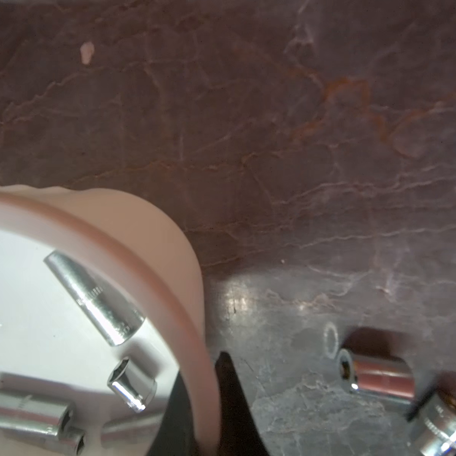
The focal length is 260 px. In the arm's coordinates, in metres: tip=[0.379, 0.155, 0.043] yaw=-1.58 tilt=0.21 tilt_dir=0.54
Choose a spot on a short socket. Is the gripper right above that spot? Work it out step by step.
Short socket: pixel (132, 389)
Where the gripper would land: (214, 314)
Gap right in the picture ≈ -0.039 m
Gap up in the picture ≈ -0.032 m
Picture right, in the arm's axes = (cos(yaw), sin(yaw)) = (cos(-1.58), sin(-1.58)) = (-0.009, -1.000)
Picture up, in the arm's axes = (-sin(yaw), cos(yaw)) = (1.000, -0.009)
Move = gap right * picture right + gap up * picture up = -0.039 * (-0.009, -1.000) + (-0.032) * (1.000, -0.009) = (-0.032, 0.039) m
Target = tip + move = (0.379, 0.155) + (-0.032, 0.039) = (0.347, 0.194) m
Length of the move = sqrt((-0.032)^2 + 0.039^2) = 0.050 m
Lined up (within 0.02 m)? 0.050 >= 0.02, so no
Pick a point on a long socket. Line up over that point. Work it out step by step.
Long socket: pixel (98, 302)
Where the gripper would land: (214, 314)
Gap right in the picture ≈ -0.049 m
Gap up in the picture ≈ 0.015 m
Picture right, in the arm's axes = (cos(yaw), sin(yaw)) = (cos(-1.58), sin(-1.58)) = (-0.009, -1.000)
Picture up, in the arm's axes = (-sin(yaw), cos(yaw)) = (1.000, -0.009)
Move = gap right * picture right + gap up * picture up = -0.049 * (-0.009, -1.000) + 0.015 * (1.000, -0.009) = (0.015, 0.049) m
Target = tip + move = (0.379, 0.155) + (0.015, 0.049) = (0.394, 0.204) m
Length of the move = sqrt(0.015^2 + 0.049^2) = 0.051 m
Lined up to begin with (within 0.02 m)? 0.051 >= 0.02, so no
